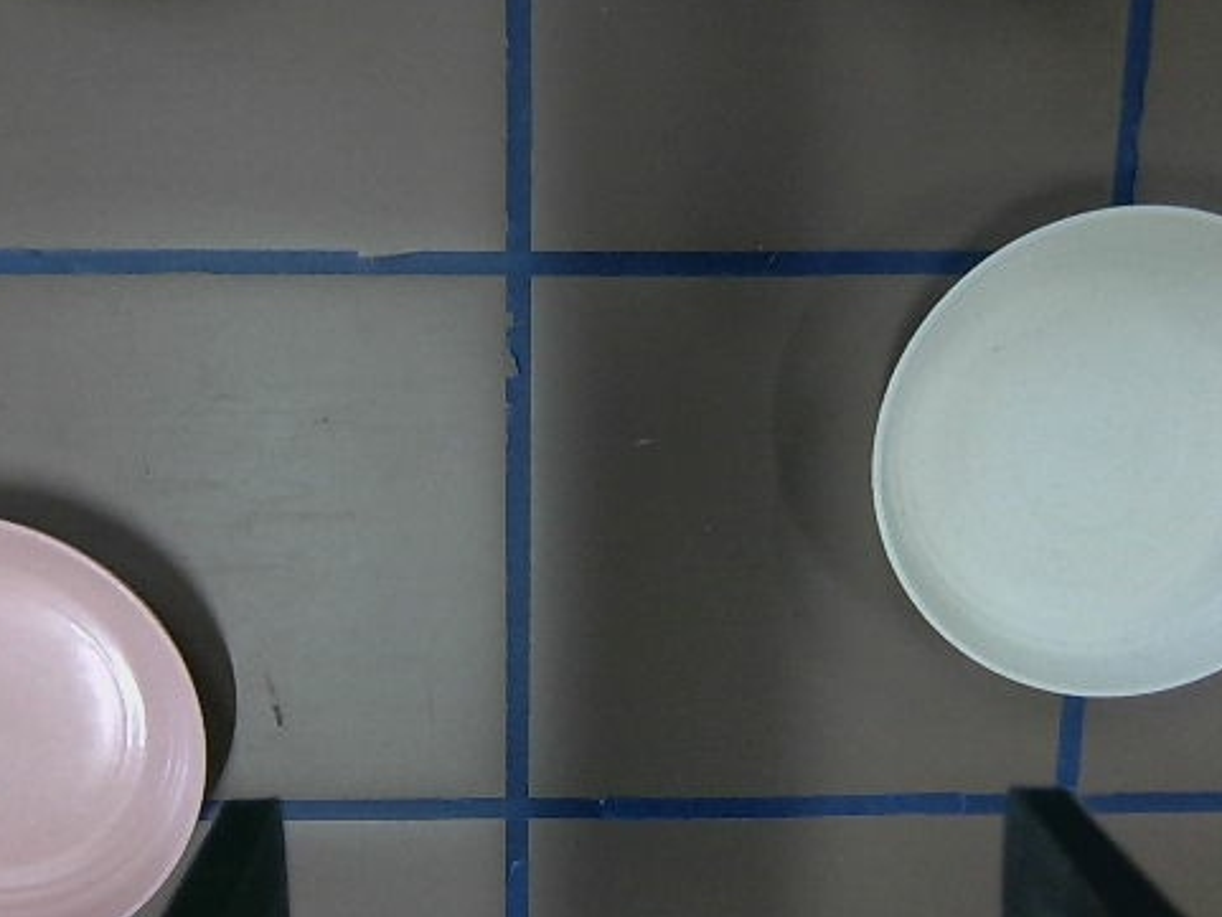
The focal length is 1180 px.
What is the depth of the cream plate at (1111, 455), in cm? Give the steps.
True size: about 20.1 cm
Edges: (1111, 209), (1111, 694)
Apparent size = 694 - 209 = 485 px
Distance from the camera = focal length * true size / apparent size = 1180 * 20.1 / 485 = 48.9 cm
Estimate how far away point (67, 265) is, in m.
0.471
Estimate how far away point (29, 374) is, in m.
0.479
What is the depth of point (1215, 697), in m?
0.514
